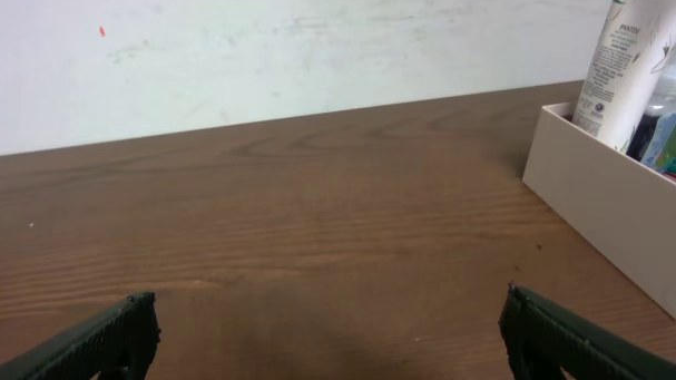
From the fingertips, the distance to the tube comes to 33.9 centimetres.
